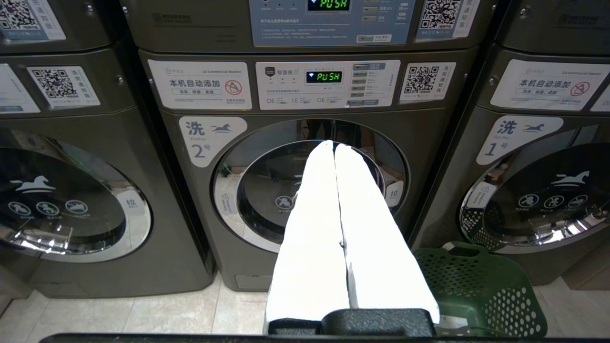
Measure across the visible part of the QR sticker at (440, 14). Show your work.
Real size ≈ 6.4 cm
Edge pixels: (422, 14), (457, 14)
Size in pixels = 457 - 422 = 35 px
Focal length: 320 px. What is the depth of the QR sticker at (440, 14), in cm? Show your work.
Depth = focal length * real size / size in pixels = 320 * 6.4 / 35 = 58.5 cm
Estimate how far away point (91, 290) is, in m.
1.172
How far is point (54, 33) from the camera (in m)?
0.544
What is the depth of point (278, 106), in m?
0.660
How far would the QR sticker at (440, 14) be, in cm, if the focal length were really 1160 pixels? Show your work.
Depth = focal length * real size / size in pixels = 1160 * 6.4 / 35 = 212.1 cm
